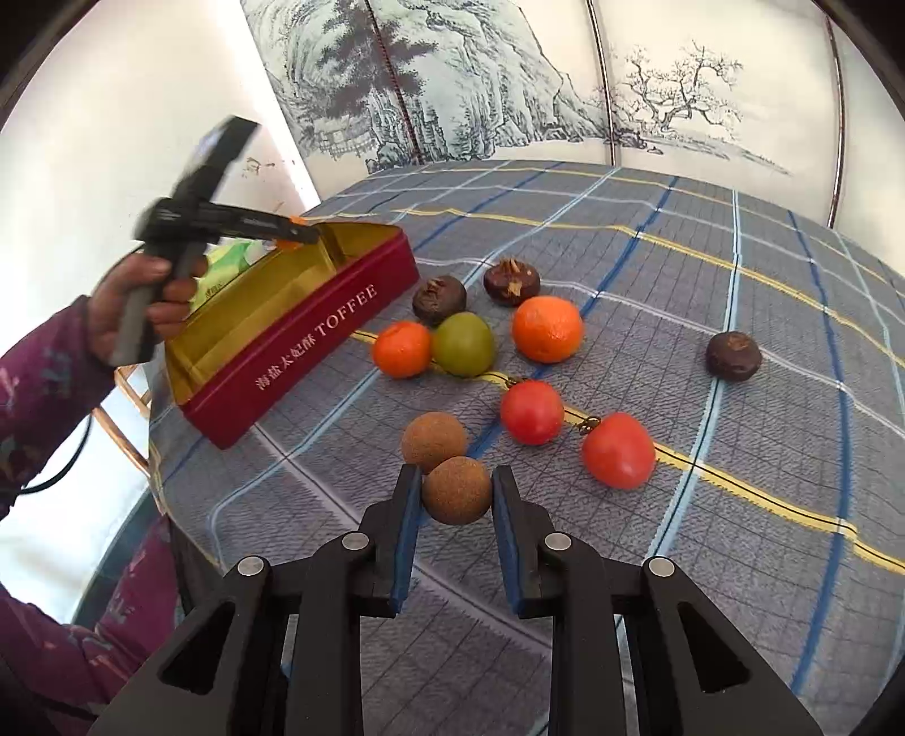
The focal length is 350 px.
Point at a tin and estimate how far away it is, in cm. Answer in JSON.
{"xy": [294, 334], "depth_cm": 23.4}
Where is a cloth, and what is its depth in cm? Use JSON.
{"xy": [679, 282], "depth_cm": 23.2}
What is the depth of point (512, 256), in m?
0.299
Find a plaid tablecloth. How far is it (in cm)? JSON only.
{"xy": [706, 509], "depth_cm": 12.4}
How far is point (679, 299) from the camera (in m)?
0.219
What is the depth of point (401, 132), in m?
0.744
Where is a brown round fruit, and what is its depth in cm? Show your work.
Location: (457, 490)
Edge pixels: (456, 456), (456, 525)
Apparent span = 525 - 456 = 69 px
Real span ≈ 2.3 cm
Distance from the camera = focal length * real span / apparent span = 350 * 2.3 / 69 = 11.7 cm
